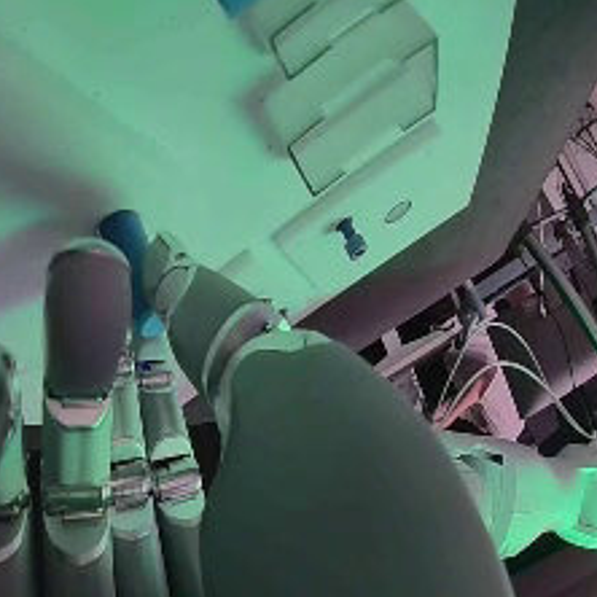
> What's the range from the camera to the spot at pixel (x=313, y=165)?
roughly 15.0 cm
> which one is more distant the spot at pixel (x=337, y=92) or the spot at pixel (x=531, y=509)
the spot at pixel (x=531, y=509)
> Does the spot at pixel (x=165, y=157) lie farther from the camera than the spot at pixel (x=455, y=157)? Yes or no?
no
